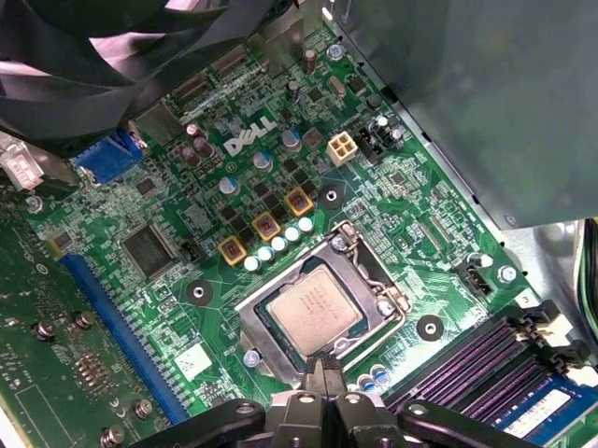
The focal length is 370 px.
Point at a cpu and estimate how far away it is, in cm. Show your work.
Pixel: (315, 313)
Edges: (286, 333), (342, 290)
Span in the image = √((342 − 286)² + (333 − 290)²) = 71 px
Physical span ≈ 3.1 cm
Distance = focal length × physical span ÷ span in the image = 370 × 3.1 ÷ 71 = 16.2 cm
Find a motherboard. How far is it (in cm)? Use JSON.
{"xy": [188, 281], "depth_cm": 17.0}
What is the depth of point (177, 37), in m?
0.123
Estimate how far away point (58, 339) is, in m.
0.126
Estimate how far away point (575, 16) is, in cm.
9.0
